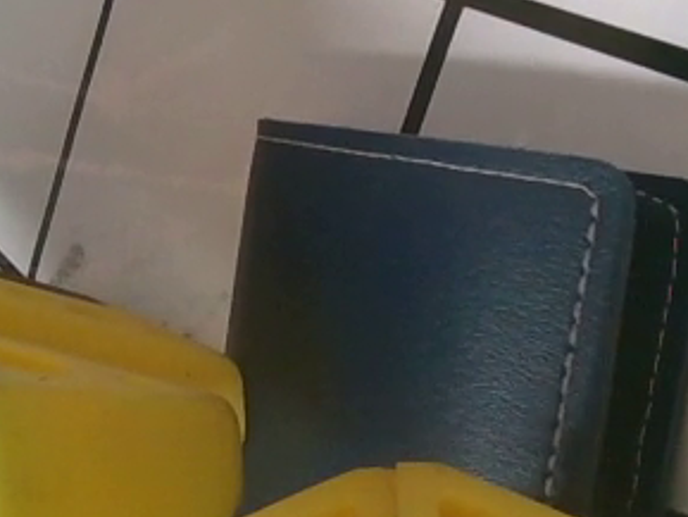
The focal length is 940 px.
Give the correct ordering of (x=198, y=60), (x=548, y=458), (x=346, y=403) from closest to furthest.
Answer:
1. (x=548, y=458)
2. (x=346, y=403)
3. (x=198, y=60)

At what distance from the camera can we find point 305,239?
14.0cm

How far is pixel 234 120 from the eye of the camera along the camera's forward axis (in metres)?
0.181

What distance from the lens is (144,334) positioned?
0.495 feet

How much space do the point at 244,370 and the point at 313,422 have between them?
0.019m

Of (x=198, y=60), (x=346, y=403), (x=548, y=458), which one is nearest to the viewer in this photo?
(x=548, y=458)

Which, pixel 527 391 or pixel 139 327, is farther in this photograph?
pixel 139 327

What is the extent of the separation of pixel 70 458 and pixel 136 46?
0.122m

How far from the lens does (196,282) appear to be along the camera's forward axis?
18.8cm

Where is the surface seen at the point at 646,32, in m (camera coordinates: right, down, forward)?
(0.040, -0.030, 0.122)

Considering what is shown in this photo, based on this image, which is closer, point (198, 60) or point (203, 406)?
point (203, 406)

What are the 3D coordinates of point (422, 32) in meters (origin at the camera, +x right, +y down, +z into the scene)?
(0.013, -0.036, 0.149)

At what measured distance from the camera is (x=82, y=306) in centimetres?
16.0

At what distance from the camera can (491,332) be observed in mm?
112

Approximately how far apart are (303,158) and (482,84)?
0.029 metres

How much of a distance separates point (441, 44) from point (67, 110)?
0.114 meters

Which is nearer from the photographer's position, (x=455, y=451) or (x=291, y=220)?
(x=455, y=451)

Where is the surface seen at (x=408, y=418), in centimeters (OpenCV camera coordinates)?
(0.8, 2.0, 12.2)

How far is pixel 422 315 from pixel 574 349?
2.2 cm

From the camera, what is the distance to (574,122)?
12.9cm

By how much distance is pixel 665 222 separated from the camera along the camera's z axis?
0.114 m

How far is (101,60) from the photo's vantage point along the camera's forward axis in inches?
8.49

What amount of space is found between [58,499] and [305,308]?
4.6 centimetres
